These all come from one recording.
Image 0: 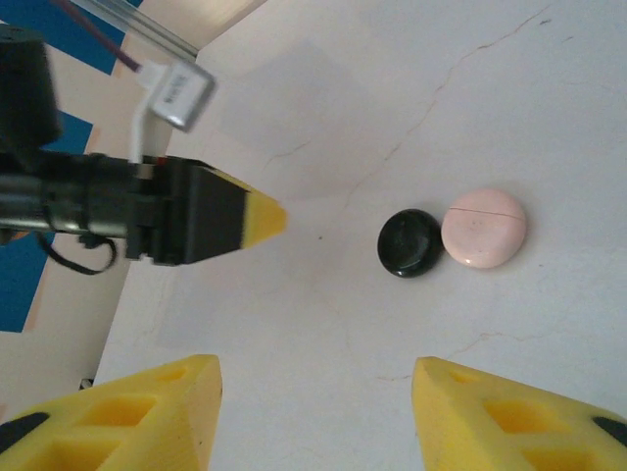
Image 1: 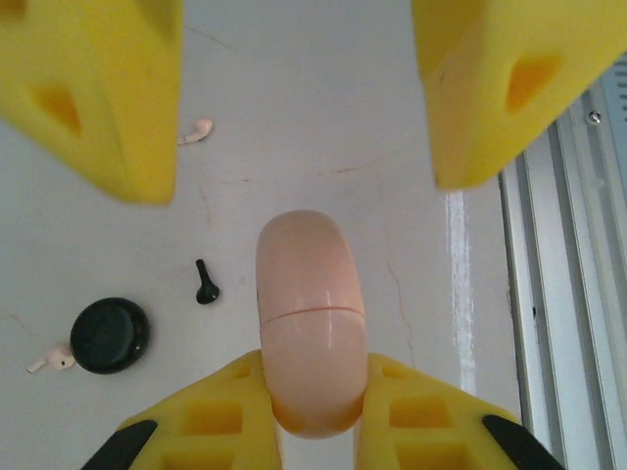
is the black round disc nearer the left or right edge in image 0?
right
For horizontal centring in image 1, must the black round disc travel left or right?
right
